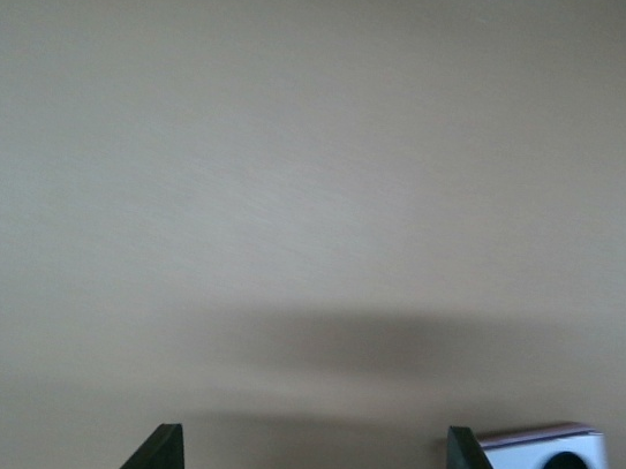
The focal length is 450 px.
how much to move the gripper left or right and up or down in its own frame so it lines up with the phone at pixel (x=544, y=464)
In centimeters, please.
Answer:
11.6 cm to the right and 4.9 cm down.
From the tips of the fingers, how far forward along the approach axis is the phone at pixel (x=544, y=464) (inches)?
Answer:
~2.6 in.
